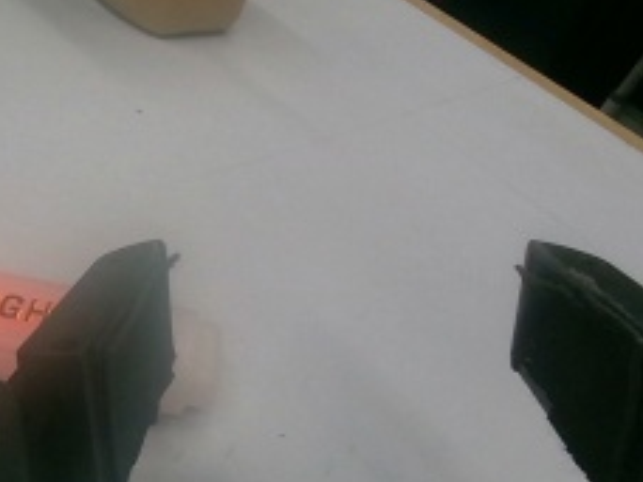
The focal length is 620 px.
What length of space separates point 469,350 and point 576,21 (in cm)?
162.4

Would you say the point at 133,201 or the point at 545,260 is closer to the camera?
the point at 545,260

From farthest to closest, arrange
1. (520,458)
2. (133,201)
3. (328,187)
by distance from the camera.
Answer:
(328,187) → (133,201) → (520,458)

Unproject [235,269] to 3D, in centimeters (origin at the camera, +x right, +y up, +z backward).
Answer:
(-2.5, -0.8, -18.0)

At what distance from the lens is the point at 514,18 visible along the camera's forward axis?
1.75 meters

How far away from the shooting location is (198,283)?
0.17 m

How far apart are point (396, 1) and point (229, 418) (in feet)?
1.25

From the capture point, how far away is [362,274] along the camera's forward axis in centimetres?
19.9

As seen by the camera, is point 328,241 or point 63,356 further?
point 328,241

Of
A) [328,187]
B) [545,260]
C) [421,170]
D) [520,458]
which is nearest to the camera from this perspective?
[545,260]

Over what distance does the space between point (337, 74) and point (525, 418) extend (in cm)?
19.7

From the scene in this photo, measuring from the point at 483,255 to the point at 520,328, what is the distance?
137 mm

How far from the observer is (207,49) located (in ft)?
0.92

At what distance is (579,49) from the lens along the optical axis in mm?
1594

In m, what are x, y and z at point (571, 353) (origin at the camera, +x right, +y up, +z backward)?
(0.035, -0.016, -0.086)

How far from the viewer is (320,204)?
8.68 inches

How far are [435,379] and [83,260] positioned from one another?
0.10 m

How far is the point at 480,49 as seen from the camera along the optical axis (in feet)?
1.41

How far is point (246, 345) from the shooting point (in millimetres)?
159

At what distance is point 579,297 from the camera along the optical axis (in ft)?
0.28

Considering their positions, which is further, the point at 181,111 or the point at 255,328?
the point at 181,111

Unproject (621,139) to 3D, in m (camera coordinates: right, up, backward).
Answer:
(0.187, 0.063, -0.392)

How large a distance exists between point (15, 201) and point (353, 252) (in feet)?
0.34
